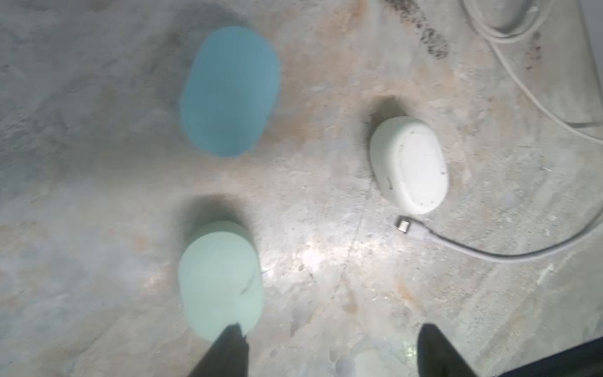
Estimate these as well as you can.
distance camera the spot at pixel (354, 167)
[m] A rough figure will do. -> 0.19 m.
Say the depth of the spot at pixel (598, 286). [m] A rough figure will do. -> 0.27 m.
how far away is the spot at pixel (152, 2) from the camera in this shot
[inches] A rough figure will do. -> 6 in.
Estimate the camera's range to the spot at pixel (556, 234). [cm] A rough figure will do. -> 24 cm.
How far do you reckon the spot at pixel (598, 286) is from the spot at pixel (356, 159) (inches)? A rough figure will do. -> 11 in.
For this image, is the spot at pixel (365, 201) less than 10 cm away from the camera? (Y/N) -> N.
